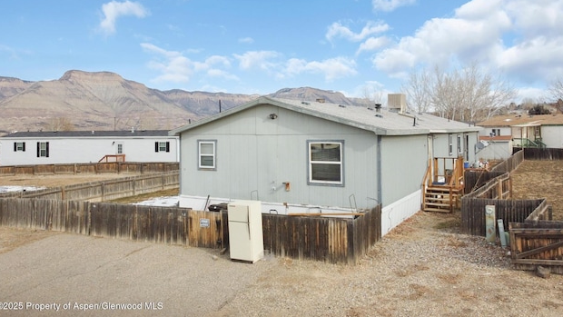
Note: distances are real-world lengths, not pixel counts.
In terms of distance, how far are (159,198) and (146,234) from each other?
387 inches

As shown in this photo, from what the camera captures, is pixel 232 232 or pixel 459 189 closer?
pixel 232 232

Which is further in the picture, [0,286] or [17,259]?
[17,259]

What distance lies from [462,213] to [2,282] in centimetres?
1261

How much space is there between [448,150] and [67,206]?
58.1 ft

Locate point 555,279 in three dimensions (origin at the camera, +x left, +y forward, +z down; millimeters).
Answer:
(-5692, 8387, 2510)

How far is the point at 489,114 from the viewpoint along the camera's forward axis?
61505 millimetres

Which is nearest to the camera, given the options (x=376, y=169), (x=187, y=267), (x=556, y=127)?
(x=187, y=267)

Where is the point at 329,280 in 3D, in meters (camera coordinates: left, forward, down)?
(-1.05, 8.88, 2.66)

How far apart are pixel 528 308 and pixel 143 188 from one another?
21385 mm

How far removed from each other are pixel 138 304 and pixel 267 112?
7.95m

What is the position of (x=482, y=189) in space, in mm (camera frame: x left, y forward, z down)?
(-7306, 14665, 1121)

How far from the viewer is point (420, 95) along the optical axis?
65203mm

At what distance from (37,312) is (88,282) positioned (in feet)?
4.85

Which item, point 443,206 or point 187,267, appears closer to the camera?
point 187,267

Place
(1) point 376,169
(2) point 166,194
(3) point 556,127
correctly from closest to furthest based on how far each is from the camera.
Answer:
(1) point 376,169
(2) point 166,194
(3) point 556,127

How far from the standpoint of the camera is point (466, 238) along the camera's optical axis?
12.1 m

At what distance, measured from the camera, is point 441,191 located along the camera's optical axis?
1738 cm

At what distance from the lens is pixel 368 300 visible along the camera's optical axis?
7.78m

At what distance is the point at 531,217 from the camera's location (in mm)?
10354

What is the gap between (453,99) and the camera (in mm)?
61578

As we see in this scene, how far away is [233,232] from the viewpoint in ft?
33.7

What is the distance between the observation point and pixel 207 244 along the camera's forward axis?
11.4 metres
